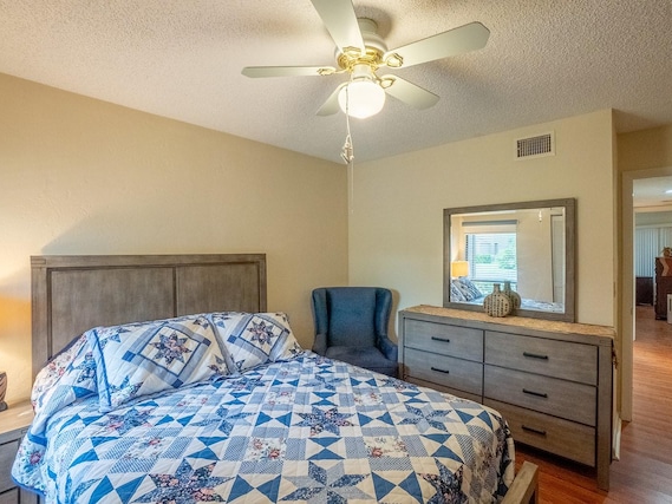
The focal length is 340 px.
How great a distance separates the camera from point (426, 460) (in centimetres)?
118

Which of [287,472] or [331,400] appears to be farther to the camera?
[331,400]

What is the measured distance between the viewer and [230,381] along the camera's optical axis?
1921 mm

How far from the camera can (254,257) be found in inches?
115

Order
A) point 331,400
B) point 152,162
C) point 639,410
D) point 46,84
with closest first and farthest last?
point 331,400 < point 46,84 < point 152,162 < point 639,410

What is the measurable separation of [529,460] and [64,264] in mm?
3200

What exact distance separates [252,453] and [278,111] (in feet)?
6.63

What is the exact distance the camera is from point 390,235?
11.6 ft

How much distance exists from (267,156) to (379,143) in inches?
40.2

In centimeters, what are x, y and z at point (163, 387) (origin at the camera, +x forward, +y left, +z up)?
(176, 89, -70)

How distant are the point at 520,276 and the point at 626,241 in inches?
39.7

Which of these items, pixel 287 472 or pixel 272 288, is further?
pixel 272 288

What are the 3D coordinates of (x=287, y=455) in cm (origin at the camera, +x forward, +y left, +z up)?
(122, 17, -73)

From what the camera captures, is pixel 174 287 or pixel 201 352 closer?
pixel 201 352

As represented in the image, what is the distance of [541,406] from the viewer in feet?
7.38

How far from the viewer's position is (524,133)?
8.81ft

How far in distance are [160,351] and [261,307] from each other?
1.14m

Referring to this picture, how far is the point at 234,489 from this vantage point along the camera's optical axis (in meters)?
1.04

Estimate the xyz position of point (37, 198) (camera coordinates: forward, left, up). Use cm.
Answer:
(195, 171, 30)

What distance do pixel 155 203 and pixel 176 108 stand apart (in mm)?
671

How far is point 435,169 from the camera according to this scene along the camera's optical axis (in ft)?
10.5

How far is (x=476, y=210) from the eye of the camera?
2.95 metres

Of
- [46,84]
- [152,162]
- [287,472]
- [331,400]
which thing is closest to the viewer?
[287,472]
